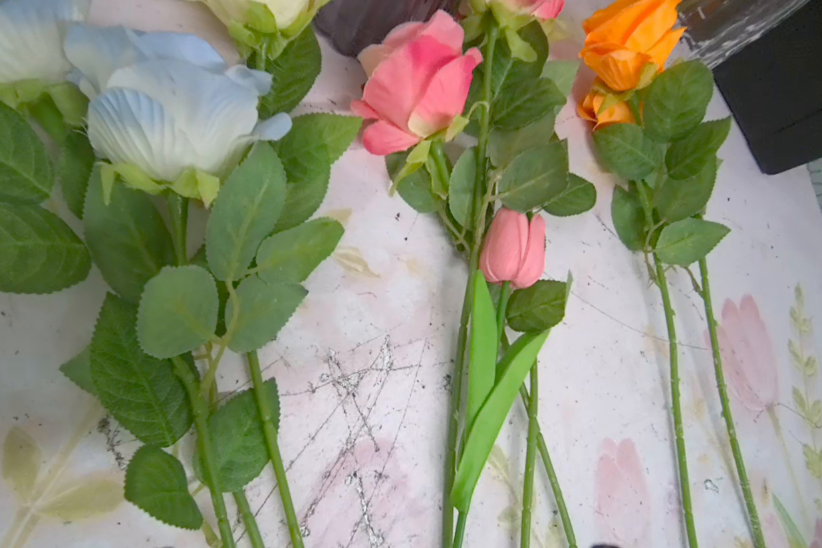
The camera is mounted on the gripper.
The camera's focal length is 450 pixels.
Left/right direction to push the pale-blue roses at pixel (173, 112) to the pink roses at pixel (415, 80): right.
Camera depth of the pink roses at pixel (415, 80) relative to the pale-blue roses at pixel (173, 112): farther.
